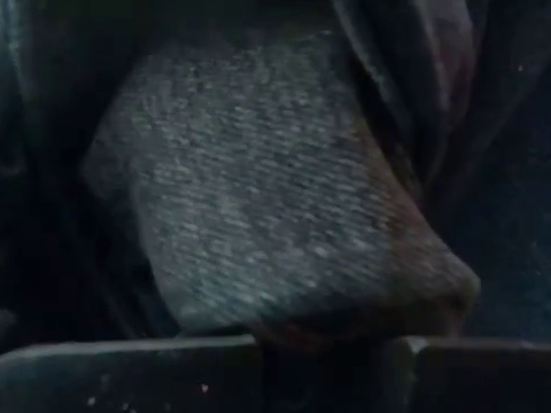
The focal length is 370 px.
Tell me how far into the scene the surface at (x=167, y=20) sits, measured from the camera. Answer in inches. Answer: 2.9 in
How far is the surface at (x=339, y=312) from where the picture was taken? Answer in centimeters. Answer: 6.4 cm
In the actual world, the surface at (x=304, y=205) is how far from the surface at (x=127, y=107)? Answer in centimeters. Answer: 4.5 cm
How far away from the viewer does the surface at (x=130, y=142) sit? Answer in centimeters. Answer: 7.8 cm
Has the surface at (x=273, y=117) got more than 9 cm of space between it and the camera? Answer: no
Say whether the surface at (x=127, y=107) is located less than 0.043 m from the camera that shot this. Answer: no
